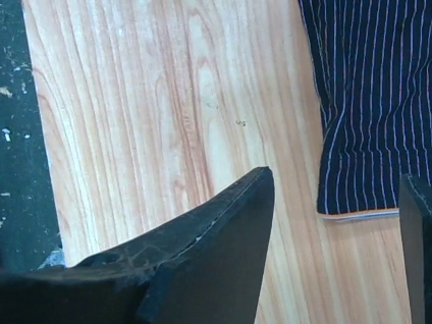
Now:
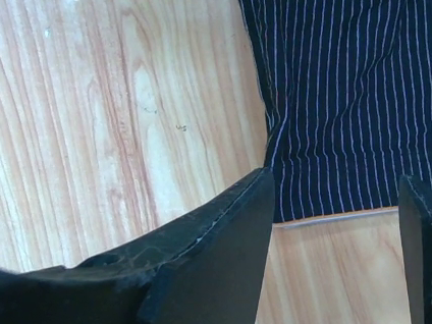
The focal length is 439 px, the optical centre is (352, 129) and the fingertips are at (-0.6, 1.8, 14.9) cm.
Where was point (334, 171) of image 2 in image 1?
[387, 166]
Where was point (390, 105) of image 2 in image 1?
out of view
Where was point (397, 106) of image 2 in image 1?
out of view
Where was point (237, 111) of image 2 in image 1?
[294, 108]
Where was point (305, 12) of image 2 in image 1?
[361, 12]
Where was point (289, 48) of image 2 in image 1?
[346, 46]
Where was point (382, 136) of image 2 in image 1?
out of view
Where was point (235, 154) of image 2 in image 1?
[291, 149]
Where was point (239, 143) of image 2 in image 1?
[295, 138]
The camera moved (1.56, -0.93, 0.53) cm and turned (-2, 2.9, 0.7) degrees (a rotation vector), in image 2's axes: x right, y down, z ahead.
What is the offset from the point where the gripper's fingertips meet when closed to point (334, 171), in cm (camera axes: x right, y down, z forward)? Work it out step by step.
In image 1: (387, 166)
Lens distortion: small
With the camera's turn undone = (387, 166) rotated by (2, -2.9, -0.7) degrees = (365, 150)
Shift in x = 365 - 334 = 31 px
Pixels from centre = 365 - 352 = 13 px
Depth = (focal length * move right - pixels from centre * move ahead) / shift = (439 * 1.56 - 13 * 0.53) / 31 = (684.84 - 6.89) / 31 = 677.95 / 31 = 21.9 cm
Right of the camera = (x - centre x) * depth / focal length = (334 - 352) * 21.9 / 439 = -0.9 cm
Down from the camera = (y - centre y) * depth / focal length = (171 - 129) * 21.9 / 439 = 2.1 cm
From the fingertips = (right, down, depth) - fingertips = (-0.9, 2.1, 21.9) - (-0.6, 1.8, 14.9) = (-0.3, 0.3, 7.0) cm
Is that point where the fingertips would close? no
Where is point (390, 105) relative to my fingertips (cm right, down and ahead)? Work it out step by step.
In image 1: out of view, so can't triangulate
Estimated depth ~ 22.6 cm
Right of the camera = (x - centre x) * depth / focal length = (390 - 352) * 22.6 / 439 = 2.0 cm
Down from the camera = (y - centre y) * depth / focal length = (105 - 129) * 22.6 / 439 = -1.2 cm
From the fingertips = (right, down, depth) - fingertips = (2.0, -1.2, 22.6) - (-0.6, 1.8, 14.9) = (2.6, -3.0, 7.7) cm
Is that point where the fingertips would close? no
